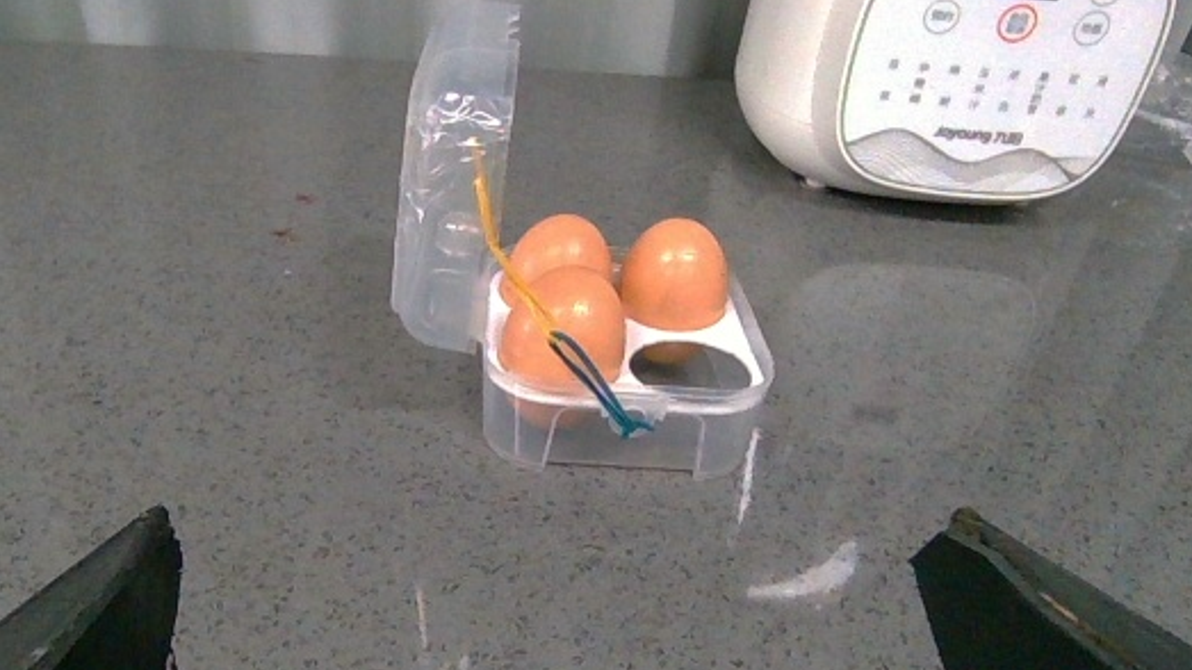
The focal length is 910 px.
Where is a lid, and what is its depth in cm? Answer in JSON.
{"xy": [461, 96], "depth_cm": 26.0}
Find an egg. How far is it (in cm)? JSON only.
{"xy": [675, 270], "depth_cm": 33.4}
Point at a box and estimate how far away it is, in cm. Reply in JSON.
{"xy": [700, 404], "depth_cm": 30.1}
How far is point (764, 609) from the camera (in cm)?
27.0
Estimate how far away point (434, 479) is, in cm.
31.2
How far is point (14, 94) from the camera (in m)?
0.637
